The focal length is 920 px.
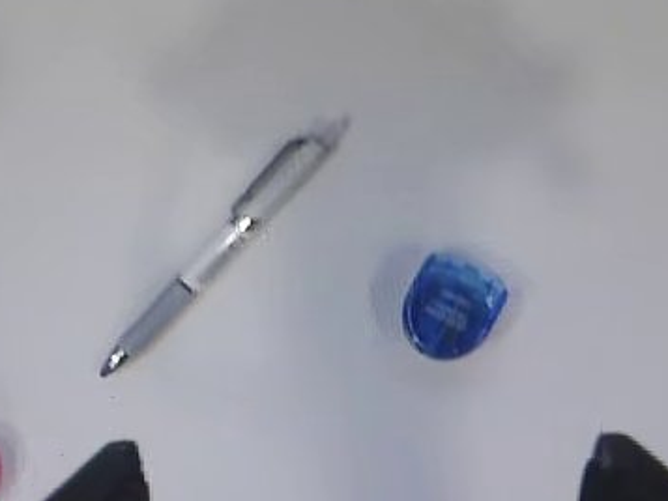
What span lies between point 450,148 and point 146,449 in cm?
18.2

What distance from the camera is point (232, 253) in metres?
0.389

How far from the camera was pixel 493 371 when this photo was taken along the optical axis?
0.369 metres

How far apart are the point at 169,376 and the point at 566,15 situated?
0.224 metres

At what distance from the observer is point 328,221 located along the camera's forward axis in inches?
15.24

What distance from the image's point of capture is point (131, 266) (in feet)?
1.323

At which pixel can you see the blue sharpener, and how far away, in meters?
(450, 303), 0.356 meters

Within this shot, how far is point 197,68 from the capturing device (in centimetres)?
40.3

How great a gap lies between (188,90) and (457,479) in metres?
0.201

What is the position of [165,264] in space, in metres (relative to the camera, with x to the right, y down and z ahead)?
(-0.073, 0.006, 0.400)

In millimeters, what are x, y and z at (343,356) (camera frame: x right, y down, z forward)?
(4, 44, 382)

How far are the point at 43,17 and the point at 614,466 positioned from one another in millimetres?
377

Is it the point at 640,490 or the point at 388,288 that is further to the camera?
the point at 388,288

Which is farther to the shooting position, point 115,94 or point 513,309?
point 115,94

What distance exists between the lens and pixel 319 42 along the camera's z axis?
393mm

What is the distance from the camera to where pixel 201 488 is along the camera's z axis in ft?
1.284

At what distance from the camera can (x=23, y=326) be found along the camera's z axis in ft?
1.351

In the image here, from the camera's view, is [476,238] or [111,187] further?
[111,187]
